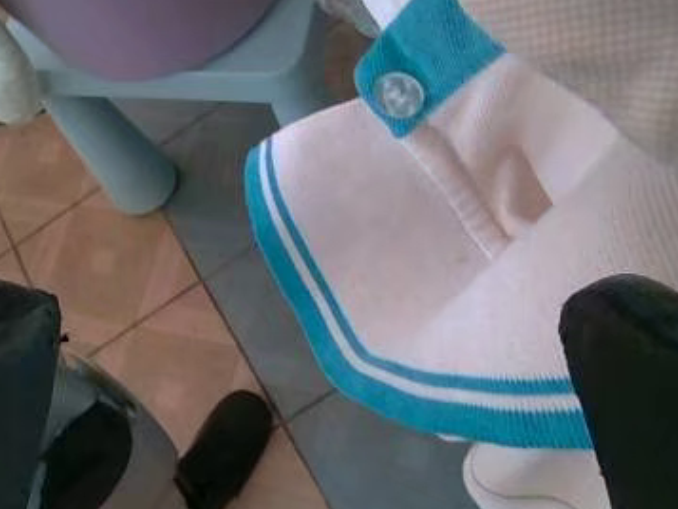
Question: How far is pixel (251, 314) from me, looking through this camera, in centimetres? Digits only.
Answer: 83.7

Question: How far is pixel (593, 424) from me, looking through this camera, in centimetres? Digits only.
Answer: 10.1

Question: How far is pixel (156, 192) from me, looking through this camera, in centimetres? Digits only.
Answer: 88.5

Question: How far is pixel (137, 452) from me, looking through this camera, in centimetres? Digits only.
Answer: 55.6

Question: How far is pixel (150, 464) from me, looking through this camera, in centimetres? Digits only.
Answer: 61.7

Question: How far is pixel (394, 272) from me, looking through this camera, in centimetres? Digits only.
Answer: 19.4

